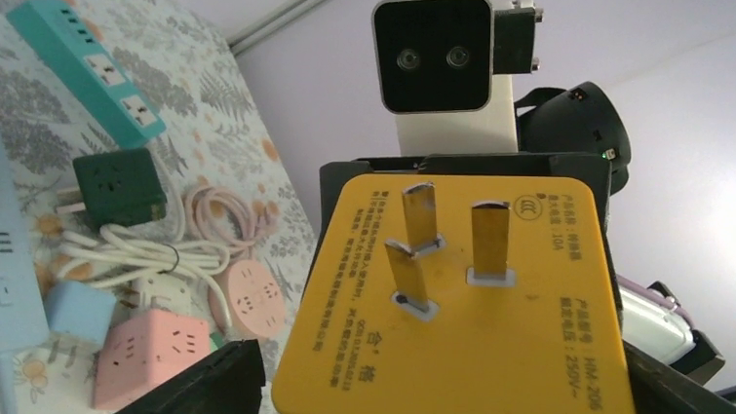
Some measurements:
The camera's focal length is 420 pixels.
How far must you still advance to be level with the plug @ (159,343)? Looks like 0.174m.
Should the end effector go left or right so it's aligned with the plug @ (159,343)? Left for the plug @ (159,343).
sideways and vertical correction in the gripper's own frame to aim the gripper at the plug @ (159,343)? It's 0.202m left and 0.159m down.
